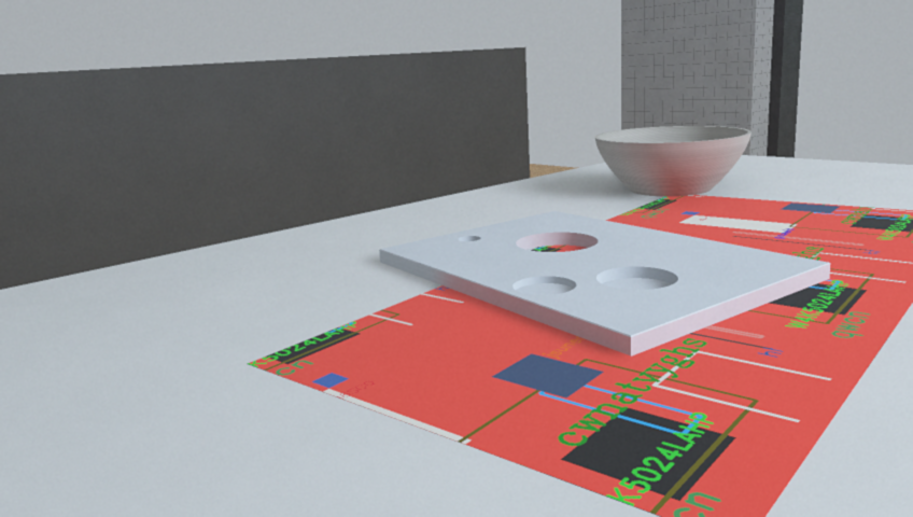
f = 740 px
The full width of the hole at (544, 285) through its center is 1.3 in.
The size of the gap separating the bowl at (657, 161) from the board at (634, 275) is 4.0 in.
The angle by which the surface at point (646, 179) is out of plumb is 38°.
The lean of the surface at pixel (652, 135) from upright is 16°.
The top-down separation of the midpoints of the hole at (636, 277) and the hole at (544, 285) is 1.9 in.
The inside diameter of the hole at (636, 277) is 1.7 in.
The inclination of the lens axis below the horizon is 15°.
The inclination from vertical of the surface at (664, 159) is 25°.
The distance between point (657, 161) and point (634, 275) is 9.0 in.
